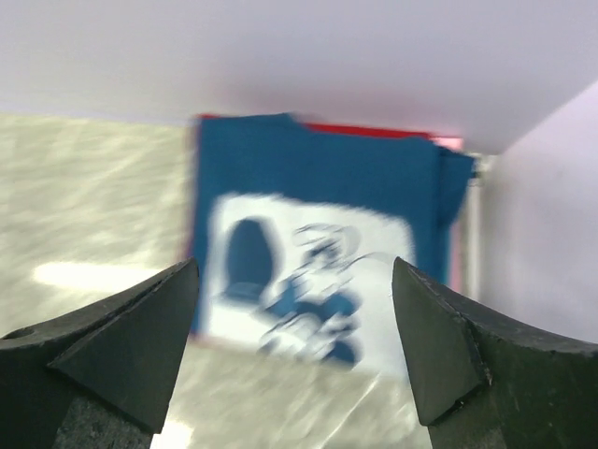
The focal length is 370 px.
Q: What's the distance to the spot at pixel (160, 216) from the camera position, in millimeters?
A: 425 millimeters
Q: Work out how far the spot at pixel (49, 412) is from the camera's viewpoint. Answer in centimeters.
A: 6.6 centimeters
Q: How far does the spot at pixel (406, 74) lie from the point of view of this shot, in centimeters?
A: 29.8 centimeters
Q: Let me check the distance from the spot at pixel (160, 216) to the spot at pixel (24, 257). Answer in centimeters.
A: 16.0 centimeters
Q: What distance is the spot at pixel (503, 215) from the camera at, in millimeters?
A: 413 millimeters
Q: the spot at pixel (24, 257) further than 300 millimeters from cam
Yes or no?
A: Yes
